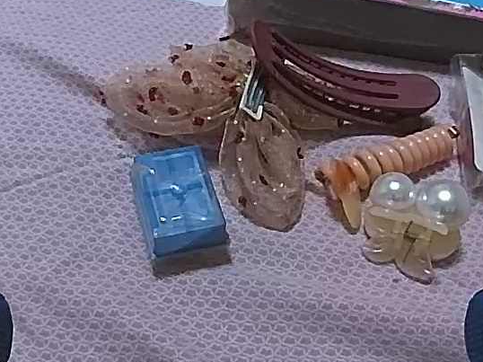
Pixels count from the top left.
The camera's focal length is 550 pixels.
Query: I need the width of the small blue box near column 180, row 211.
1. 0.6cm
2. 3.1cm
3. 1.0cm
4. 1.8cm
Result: 2.
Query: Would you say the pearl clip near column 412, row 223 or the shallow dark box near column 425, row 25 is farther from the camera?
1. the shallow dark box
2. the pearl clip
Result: 1.
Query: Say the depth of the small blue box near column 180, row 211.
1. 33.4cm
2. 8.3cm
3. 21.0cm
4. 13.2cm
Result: 3.
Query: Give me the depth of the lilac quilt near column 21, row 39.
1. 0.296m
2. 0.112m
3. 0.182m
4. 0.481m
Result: 1.
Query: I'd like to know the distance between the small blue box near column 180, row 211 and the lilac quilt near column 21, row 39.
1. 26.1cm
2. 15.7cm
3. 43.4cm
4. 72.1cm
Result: 2.
